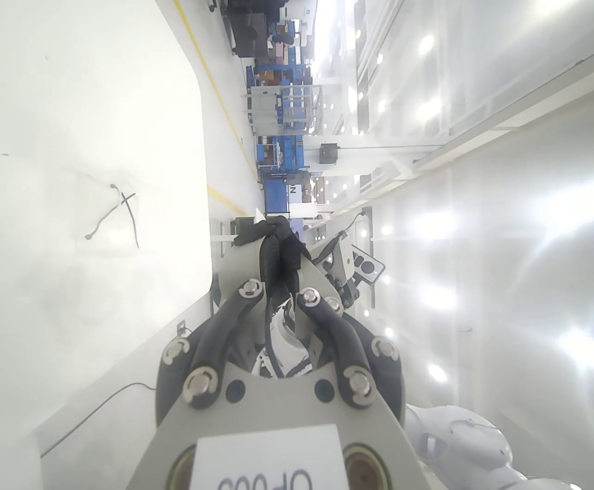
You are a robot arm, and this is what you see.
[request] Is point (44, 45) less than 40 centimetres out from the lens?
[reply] yep
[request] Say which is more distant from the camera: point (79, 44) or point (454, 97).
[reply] point (454, 97)
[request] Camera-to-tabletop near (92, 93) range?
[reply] approx. 24 centimetres
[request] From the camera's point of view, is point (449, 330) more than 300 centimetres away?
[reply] yep
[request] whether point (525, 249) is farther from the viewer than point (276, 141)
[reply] nope
